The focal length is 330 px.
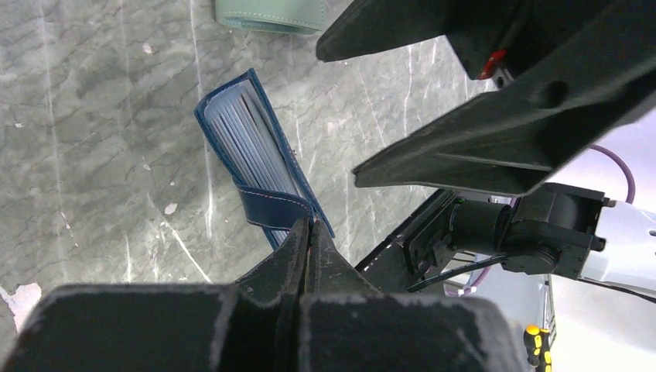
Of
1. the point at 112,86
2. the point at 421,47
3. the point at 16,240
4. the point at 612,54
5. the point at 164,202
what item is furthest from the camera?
the point at 421,47

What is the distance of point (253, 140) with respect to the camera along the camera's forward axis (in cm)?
18.0

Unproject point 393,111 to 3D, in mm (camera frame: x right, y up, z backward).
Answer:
(68, 78, -342)

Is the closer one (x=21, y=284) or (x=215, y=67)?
(x=21, y=284)

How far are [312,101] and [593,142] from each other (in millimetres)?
199

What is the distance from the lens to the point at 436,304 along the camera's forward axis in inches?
1.31

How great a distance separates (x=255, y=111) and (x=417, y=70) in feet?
0.81

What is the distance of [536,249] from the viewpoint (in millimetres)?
314

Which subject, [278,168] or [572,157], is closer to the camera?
[572,157]

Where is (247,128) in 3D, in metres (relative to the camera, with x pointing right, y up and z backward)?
(-0.043, 0.032, -0.180)

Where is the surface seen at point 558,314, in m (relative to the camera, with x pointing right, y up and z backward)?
(0.603, -0.328, -0.861)

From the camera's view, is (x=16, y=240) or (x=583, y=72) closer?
(x=583, y=72)

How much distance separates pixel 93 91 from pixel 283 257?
155mm

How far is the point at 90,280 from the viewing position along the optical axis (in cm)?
18.2

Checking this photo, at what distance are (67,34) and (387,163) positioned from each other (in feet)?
0.57

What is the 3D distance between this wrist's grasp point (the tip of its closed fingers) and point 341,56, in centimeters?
10.1

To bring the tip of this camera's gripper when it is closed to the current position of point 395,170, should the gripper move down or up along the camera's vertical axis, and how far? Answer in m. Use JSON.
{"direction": "up", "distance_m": 0.025}

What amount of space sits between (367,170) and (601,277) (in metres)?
0.29

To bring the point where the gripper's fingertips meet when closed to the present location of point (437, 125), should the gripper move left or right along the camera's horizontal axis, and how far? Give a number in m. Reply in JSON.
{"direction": "right", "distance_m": 0.047}

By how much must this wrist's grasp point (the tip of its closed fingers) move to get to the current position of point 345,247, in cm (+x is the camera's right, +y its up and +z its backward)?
(2.3, -3.7, -16.0)

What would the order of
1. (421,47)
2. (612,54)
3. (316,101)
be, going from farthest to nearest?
(421,47) > (316,101) > (612,54)

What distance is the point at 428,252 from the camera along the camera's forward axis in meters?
0.38

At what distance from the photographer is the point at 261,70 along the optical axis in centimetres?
24.2

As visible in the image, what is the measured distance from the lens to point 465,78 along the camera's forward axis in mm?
437

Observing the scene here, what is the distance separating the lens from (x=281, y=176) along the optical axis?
0.602 feet

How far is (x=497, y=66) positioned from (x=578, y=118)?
0.06m

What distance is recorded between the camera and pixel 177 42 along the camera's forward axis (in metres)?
0.20
